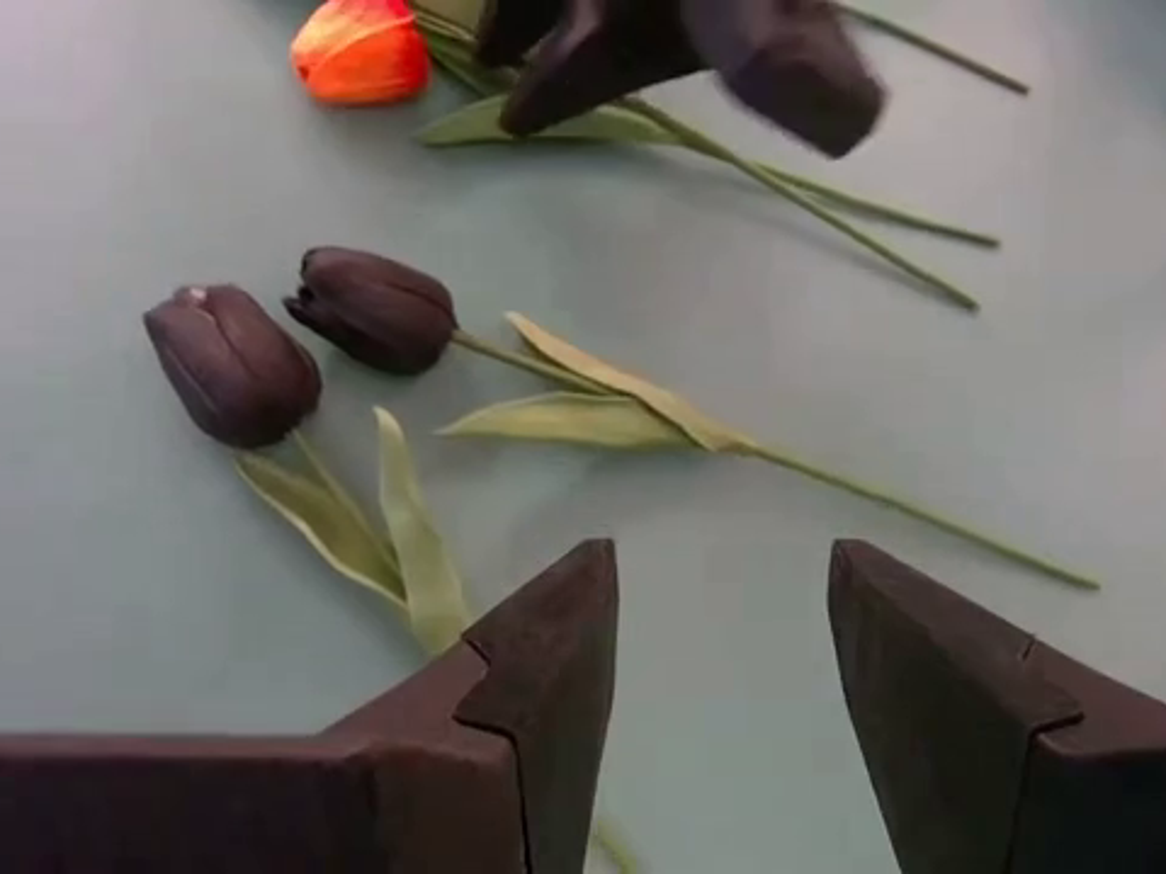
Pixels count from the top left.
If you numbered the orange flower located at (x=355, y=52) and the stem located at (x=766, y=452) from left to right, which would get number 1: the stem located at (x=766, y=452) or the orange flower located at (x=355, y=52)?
the orange flower
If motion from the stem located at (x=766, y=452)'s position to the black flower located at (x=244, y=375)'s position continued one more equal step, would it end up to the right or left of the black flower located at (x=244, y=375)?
left
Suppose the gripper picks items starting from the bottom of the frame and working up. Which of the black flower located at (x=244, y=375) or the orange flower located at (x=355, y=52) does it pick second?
the orange flower
